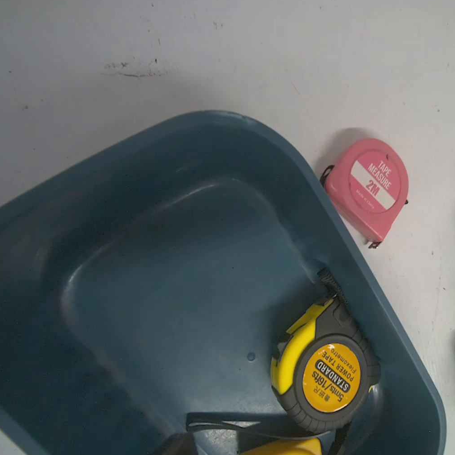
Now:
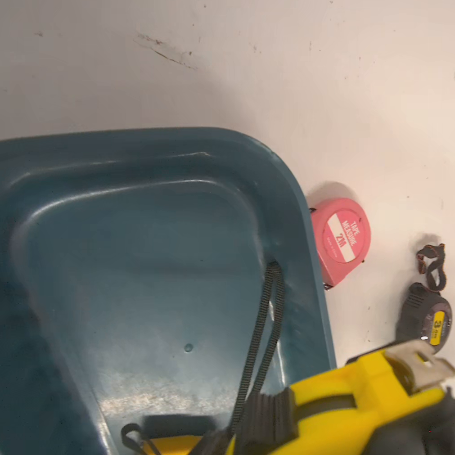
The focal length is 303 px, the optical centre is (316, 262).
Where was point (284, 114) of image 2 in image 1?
[265, 82]
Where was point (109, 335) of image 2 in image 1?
[174, 366]
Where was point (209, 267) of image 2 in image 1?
[245, 269]
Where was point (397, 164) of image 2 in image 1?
[413, 80]
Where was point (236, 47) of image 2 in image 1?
[192, 35]
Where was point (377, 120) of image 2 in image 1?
[373, 41]
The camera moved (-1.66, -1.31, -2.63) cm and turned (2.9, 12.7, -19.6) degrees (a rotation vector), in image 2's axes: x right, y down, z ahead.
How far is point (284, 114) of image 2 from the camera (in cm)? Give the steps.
In image 1: (265, 82)
Lens distortion: small, but non-square pixels can throw off triangulation
Estimated depth ~ 24.2 cm
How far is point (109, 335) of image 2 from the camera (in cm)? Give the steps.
In image 1: (174, 366)
Lens distortion: small, but non-square pixels can throw off triangulation
Estimated depth ~ 19.6 cm
